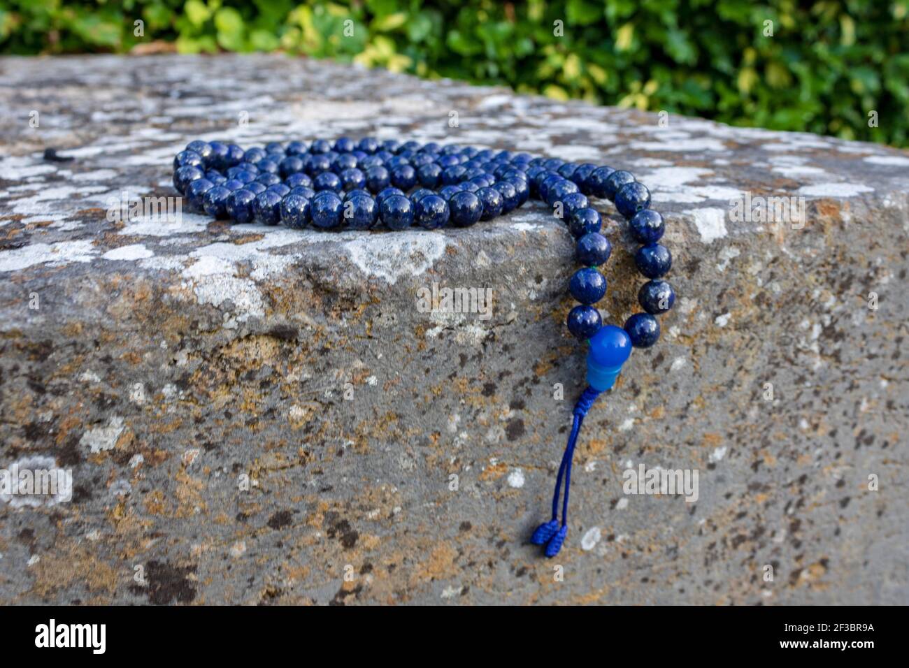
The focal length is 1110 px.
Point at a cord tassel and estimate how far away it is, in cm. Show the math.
Location: (554, 525)
Endpoints: (546, 555), (588, 387)
Size in pixels = √((588 - 546)² + (555 - 387)²) = 173 px
True size ≈ 4.3 cm
Depth = focal length · true size / size in pixels = 1110 · 4.3 / 173 = 27.6 cm
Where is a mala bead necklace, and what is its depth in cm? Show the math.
Location: (454, 202)
Endpoints: (196, 141), (668, 308)
Size in pixels = √((668 - 196)² + (308 - 141)²) = 501 px
True size ≈ 12.4 cm
Depth = focal length · true size / size in pixels = 1110 · 12.4 / 501 = 27.5 cm
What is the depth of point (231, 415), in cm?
24.6
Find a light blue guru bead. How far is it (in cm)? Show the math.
Location: (607, 356)
Endpoints: (596, 390), (615, 326)
Size in pixels = √((615 - 596)² + (390 - 326)²) = 67 px
True size ≈ 1.5 cm
Depth = focal length · true size / size in pixels = 1110 · 1.5 / 67 = 24.9 cm
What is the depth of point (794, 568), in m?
0.316
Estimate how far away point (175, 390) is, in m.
0.241
